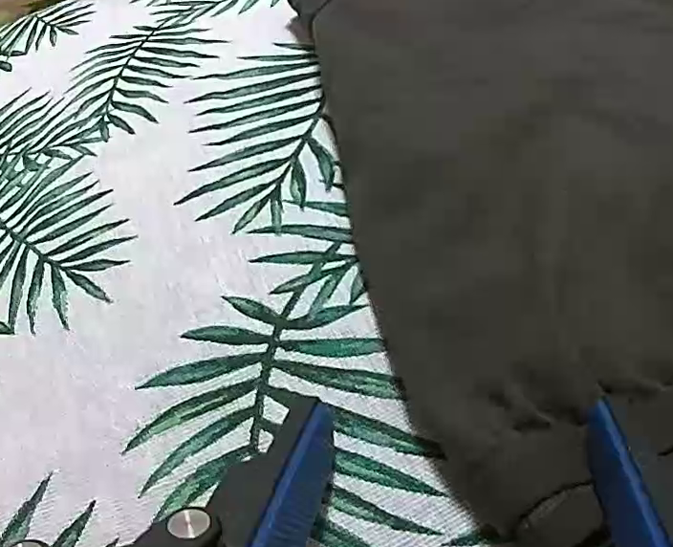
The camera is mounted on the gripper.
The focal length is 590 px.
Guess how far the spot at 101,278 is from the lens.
roughly 167 mm
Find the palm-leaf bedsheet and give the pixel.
25,237
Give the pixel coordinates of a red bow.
I'd need a view that shows the red bow, and this one doesn't.
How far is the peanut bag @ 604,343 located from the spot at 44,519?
I can't spot any peanut bag.
